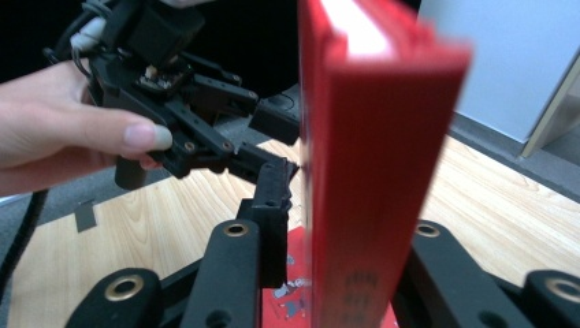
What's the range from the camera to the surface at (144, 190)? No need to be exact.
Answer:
41 centimetres
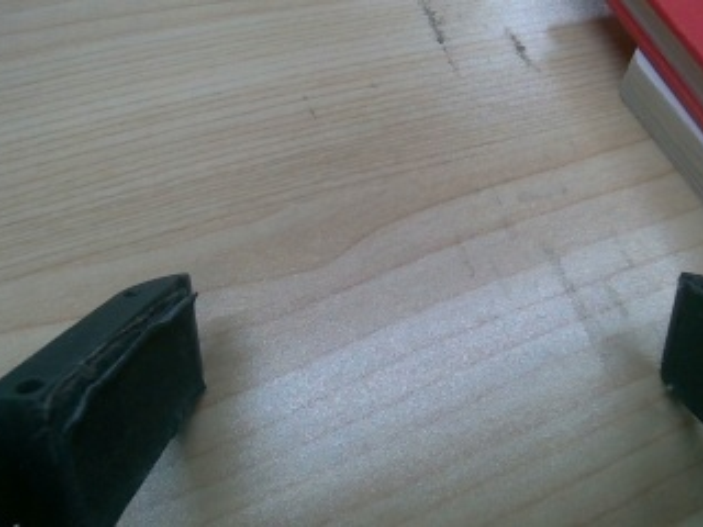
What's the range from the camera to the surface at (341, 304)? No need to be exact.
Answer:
10 centimetres
